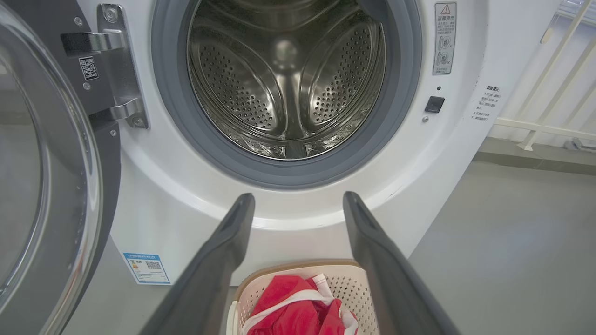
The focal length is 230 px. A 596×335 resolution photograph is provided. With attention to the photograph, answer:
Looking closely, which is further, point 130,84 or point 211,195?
point 211,195

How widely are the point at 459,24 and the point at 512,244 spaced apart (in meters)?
0.943

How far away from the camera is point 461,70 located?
284 mm

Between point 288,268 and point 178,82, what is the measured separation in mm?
369

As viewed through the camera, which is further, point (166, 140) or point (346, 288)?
point (346, 288)

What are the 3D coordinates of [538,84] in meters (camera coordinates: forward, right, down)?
(1.149, 1.307, -0.510)

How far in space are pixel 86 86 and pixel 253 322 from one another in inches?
17.09

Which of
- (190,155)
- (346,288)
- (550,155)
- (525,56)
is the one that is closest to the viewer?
(525,56)

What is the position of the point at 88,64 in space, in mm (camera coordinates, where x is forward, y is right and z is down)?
(212, -210, -113)

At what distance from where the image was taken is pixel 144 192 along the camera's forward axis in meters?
0.354

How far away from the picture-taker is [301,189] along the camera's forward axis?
0.389 metres

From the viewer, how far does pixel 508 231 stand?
34.49 inches

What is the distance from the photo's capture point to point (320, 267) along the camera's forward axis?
452 mm

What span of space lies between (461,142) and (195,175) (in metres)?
0.413

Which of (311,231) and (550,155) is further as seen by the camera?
(550,155)

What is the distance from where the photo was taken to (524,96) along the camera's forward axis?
3.919ft

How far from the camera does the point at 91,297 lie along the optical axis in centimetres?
43.4

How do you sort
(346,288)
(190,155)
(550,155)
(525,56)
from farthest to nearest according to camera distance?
1. (550,155)
2. (346,288)
3. (190,155)
4. (525,56)

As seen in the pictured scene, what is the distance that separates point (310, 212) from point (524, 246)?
0.963m

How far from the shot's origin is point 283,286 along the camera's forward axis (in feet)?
1.436

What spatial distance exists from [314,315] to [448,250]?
587 mm

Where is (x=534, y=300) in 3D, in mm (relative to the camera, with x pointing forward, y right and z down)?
(634, 713, 373)

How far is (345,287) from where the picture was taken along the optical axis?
489 millimetres
